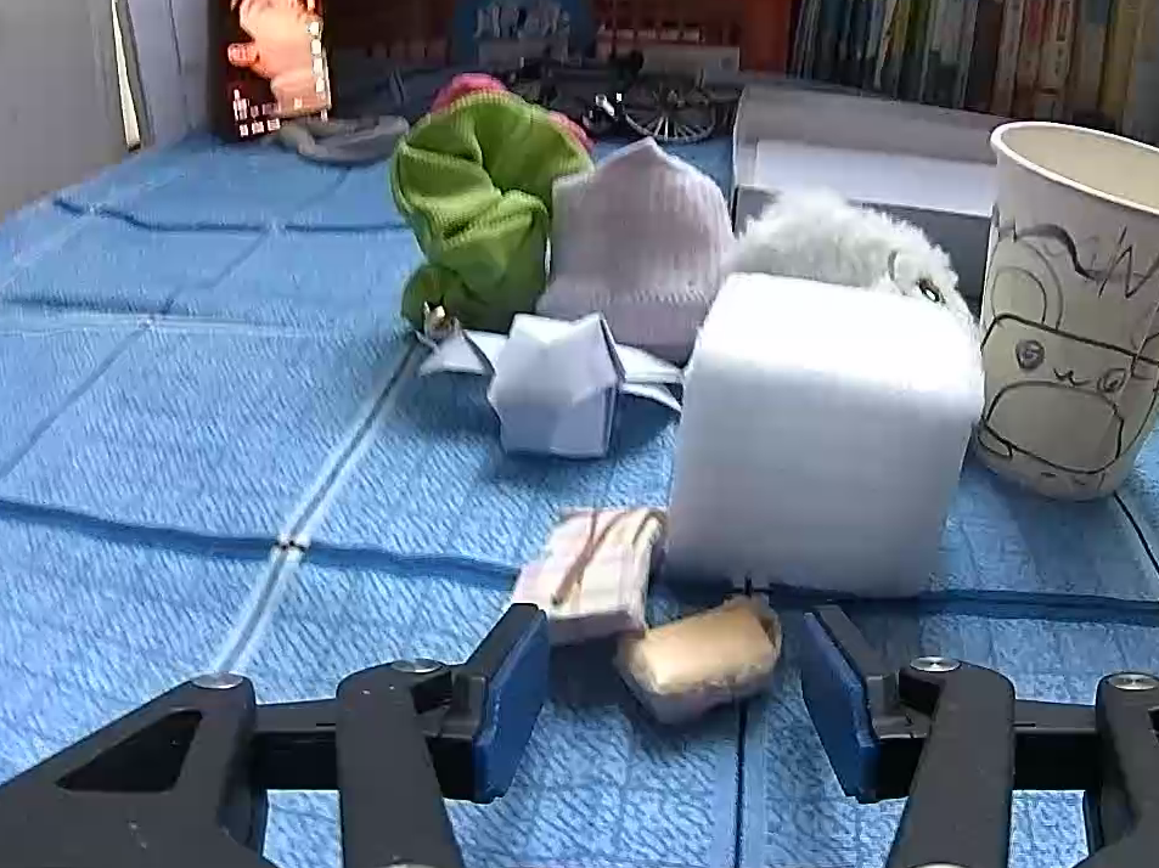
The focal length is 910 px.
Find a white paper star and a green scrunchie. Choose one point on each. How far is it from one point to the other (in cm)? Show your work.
White paper star: at (560, 382), depth ≈ 23.1 cm
Green scrunchie: at (480, 212), depth ≈ 26.3 cm
Offset across the image ≈ 5.9 cm
Depth offset = 26.3 − 23.1 = 3.2 cm
Total distance = √(offset across the image² + depth offset²) = √(5.9² + 3.2²) = 6.7 cm
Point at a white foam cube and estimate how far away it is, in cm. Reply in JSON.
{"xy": [821, 430], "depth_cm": 18.1}
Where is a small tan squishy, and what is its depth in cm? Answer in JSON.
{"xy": [699, 655], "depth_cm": 17.1}
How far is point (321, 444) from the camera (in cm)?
23.9
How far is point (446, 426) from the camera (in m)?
0.25
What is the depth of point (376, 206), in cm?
40.6
